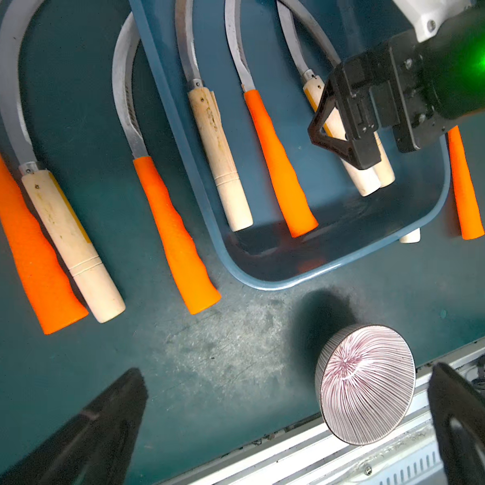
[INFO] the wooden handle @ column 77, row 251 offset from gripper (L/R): left 16.4 centimetres
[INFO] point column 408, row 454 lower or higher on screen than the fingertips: lower
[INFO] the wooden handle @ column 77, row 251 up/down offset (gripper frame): down 2.2 centimetres
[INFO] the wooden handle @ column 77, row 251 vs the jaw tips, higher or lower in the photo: higher
